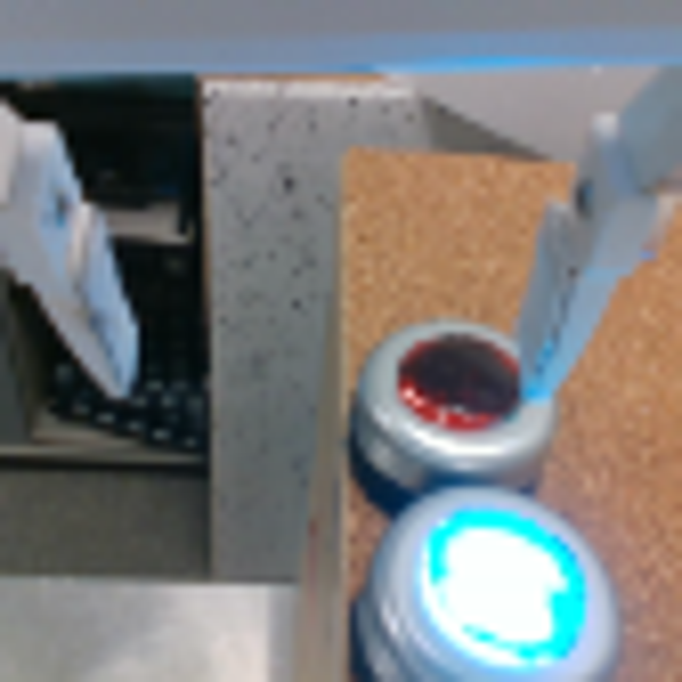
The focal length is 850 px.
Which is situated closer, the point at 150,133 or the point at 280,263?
the point at 280,263

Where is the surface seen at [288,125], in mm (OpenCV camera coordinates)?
(-84, -297, 1173)

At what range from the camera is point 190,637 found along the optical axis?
71.0 cm

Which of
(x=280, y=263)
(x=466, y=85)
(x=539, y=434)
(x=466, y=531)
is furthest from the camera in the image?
(x=280, y=263)

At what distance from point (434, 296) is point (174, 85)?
156.3 cm

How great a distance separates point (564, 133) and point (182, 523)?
1255mm

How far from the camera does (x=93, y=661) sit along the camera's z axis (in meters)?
0.689

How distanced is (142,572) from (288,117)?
3.395ft

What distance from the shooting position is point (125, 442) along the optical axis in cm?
192.8

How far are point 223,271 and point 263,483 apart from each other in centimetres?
46.9

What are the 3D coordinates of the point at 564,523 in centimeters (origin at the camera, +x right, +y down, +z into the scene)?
(6.0, 5.1, 23.9)

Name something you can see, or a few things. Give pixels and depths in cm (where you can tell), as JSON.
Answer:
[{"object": "round blue-lit button", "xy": [483, 580], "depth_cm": 22.4}, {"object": "silver ring", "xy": [450, 393]}]

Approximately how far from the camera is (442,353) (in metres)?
0.284

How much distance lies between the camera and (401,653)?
0.217 meters

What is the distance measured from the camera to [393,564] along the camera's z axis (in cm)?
22.6

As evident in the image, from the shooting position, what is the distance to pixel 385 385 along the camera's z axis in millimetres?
275

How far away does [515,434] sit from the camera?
266 mm

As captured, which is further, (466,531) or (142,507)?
(142,507)
